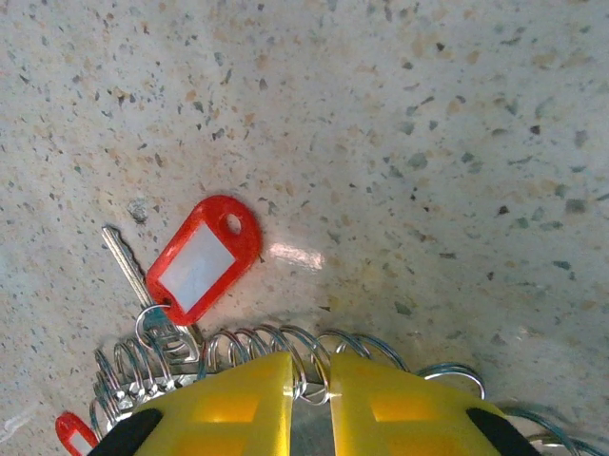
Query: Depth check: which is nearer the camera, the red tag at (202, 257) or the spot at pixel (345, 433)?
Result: The spot at pixel (345, 433) is in front.
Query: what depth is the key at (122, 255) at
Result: The key at (122, 255) sits about 12.3 centimetres away.
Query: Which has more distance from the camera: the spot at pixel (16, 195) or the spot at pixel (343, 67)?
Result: Farther: the spot at pixel (16, 195)
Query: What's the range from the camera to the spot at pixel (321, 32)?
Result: Approximately 7.4 centimetres.
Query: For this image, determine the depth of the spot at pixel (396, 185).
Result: 7.9 centimetres.
